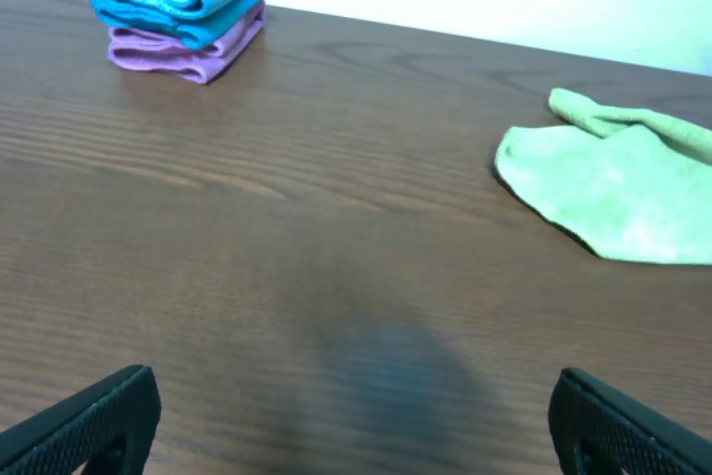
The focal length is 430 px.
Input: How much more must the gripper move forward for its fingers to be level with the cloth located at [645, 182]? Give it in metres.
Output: 0.274 metres
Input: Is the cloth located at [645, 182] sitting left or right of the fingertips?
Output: right
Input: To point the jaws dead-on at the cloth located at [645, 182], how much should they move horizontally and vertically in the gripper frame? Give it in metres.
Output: right: 0.250 metres; down: 0.043 metres
